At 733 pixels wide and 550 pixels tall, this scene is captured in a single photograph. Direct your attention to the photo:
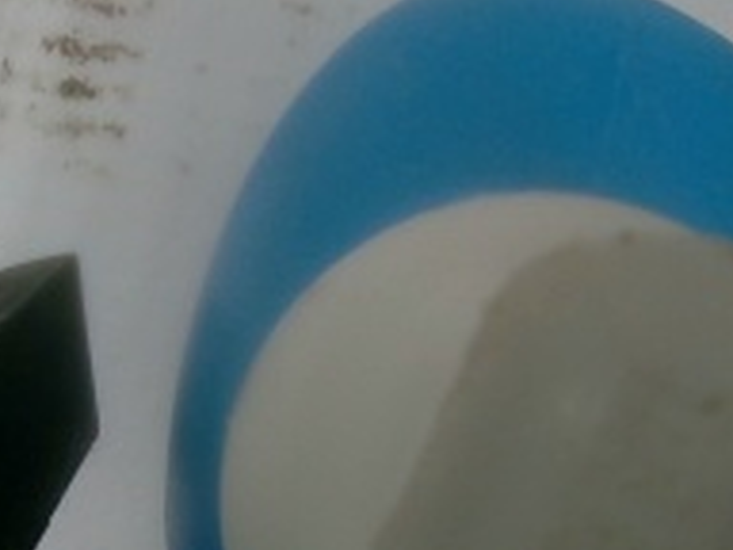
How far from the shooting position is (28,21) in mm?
228

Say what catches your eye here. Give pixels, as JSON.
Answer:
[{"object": "bottle", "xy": [498, 82]}, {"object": "white cap", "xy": [532, 460]}]

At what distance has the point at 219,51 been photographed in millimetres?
226

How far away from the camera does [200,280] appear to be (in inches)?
9.21

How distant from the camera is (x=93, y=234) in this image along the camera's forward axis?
0.235 meters

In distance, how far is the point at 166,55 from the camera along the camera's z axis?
0.227 m

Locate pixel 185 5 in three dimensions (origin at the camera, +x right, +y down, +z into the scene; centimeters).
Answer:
(-5.0, -7.4, 22.5)

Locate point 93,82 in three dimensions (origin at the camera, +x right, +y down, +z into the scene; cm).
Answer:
(-7.6, -5.4, 22.9)

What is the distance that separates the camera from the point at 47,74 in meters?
0.230

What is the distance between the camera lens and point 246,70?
0.741 feet

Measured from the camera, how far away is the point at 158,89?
228mm
